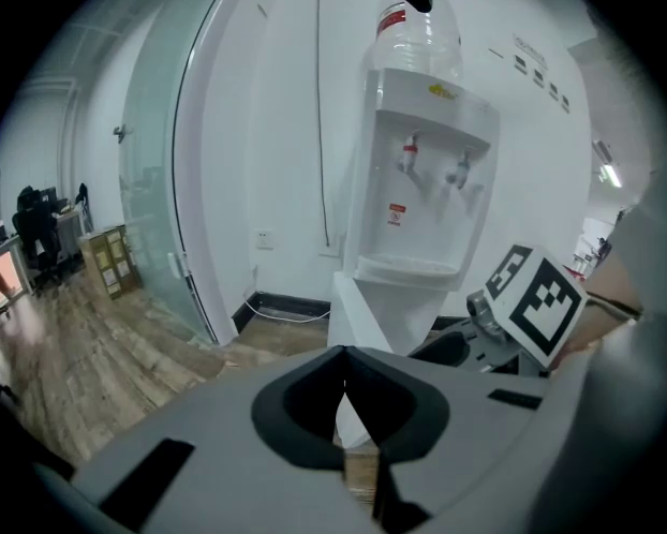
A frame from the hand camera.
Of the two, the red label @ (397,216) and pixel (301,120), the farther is pixel (301,120).
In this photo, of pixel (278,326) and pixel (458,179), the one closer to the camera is pixel (458,179).
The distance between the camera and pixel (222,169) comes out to 44 cm.
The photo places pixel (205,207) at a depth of 42 cm.
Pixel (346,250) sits 35 cm from the camera.
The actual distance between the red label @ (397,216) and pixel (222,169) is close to 57 cm.
